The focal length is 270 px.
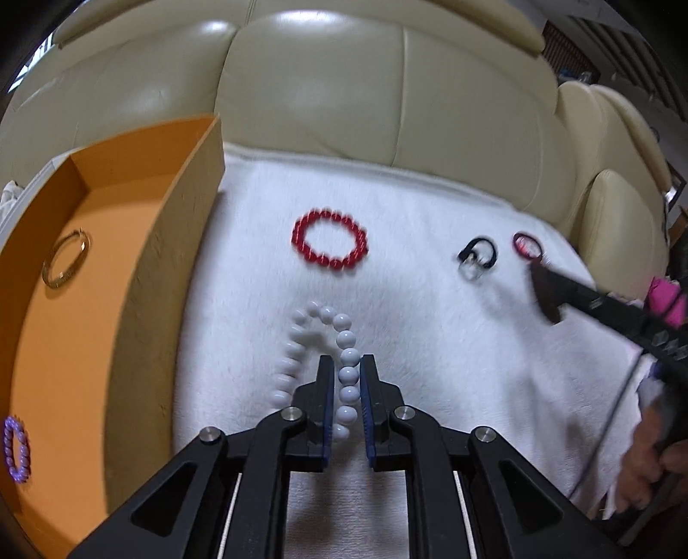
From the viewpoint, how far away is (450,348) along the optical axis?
16.5cm

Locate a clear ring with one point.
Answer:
(472,269)

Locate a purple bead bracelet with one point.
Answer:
[16, 449]

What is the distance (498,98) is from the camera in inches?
10.50

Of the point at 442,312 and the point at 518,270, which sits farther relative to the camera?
the point at 518,270

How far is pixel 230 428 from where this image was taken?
114 millimetres

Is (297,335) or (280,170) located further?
(280,170)

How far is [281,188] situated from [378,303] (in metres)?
0.149

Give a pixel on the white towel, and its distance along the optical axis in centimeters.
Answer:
(430, 344), 16.3 centimeters

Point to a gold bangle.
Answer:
(66,257)

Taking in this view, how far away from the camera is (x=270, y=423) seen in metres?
0.071

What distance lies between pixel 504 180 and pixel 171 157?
0.437 metres

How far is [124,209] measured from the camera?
17.1cm

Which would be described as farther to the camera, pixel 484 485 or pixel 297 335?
pixel 297 335

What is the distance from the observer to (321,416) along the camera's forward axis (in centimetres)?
7.6

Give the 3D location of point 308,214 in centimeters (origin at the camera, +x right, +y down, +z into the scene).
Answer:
(-2.9, -6.5, 20.7)

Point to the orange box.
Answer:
(86, 301)

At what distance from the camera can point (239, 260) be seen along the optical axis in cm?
17.3

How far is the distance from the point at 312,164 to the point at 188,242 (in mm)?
187

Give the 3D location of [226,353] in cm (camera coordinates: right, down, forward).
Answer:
(-6.5, 3.2, 13.5)

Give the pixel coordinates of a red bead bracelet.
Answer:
[330,244]

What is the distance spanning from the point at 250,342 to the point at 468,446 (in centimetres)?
12.0

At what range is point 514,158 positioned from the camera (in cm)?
30.7
